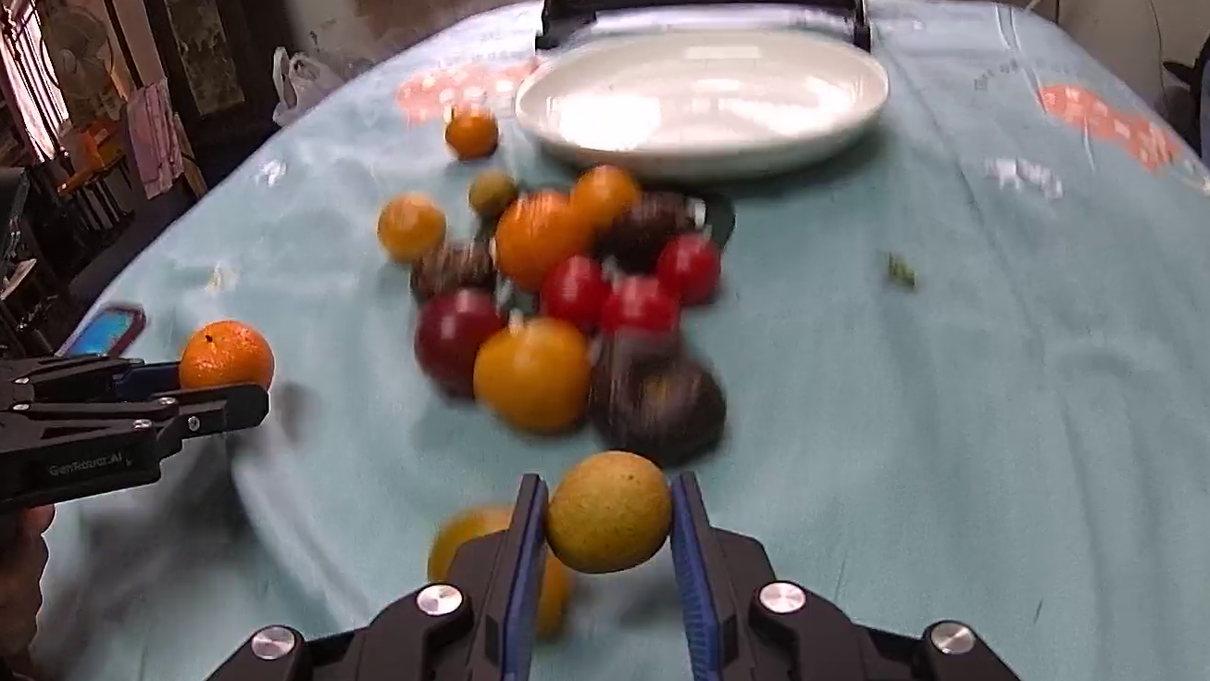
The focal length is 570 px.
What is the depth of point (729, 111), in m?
0.36
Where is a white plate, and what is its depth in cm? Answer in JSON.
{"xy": [674, 104], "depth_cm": 38.9}
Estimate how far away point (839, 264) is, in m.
0.24
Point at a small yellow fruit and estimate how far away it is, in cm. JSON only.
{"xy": [612, 505], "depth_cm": 10.6}
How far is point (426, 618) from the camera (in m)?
0.07
